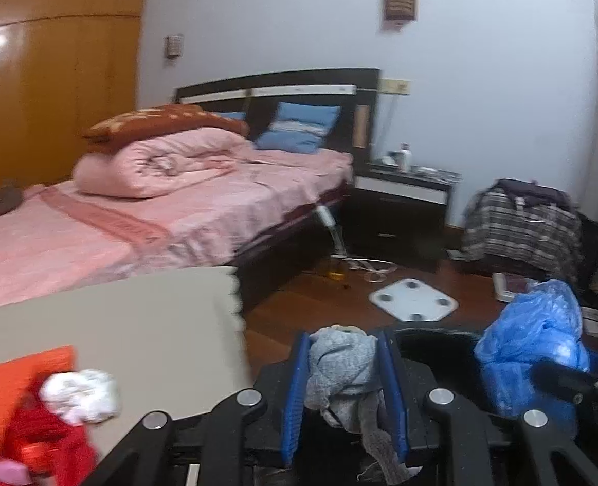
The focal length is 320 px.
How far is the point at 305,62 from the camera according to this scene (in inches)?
73.03

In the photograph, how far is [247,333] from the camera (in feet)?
3.642

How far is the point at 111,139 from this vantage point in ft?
3.157

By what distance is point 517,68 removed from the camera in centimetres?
119.9

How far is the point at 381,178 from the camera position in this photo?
1462mm

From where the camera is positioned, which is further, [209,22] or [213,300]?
[209,22]

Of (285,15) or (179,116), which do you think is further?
(285,15)

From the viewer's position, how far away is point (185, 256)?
93.1 cm

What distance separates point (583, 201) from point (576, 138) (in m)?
0.362

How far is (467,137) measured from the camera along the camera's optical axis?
4.876 ft

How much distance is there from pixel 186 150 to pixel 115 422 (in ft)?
3.875

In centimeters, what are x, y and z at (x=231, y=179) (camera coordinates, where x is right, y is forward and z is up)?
(-30.2, 135.0, 27.9)

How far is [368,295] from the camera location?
4.334ft

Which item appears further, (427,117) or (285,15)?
(285,15)

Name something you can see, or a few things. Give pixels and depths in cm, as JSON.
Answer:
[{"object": "grey rag", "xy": [344, 369], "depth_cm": 11.6}, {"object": "beige tabletop", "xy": [138, 318], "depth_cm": 39.2}]

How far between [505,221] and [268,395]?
1537 mm

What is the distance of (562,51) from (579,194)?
32.66 inches

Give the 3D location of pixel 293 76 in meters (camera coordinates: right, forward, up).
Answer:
(-0.068, 1.894, 1.102)
